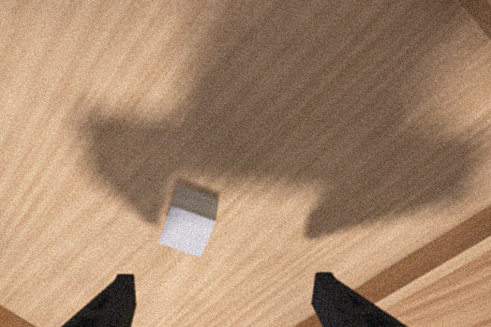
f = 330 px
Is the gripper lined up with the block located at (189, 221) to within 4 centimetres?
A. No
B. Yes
B

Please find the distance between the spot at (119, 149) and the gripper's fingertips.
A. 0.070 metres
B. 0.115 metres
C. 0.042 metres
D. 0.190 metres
A

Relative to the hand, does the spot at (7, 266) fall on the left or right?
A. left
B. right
A

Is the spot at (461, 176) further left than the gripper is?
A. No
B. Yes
A

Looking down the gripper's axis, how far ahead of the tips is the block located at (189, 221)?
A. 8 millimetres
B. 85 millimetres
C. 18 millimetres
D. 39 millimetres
C

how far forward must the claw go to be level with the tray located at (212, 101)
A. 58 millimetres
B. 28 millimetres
B

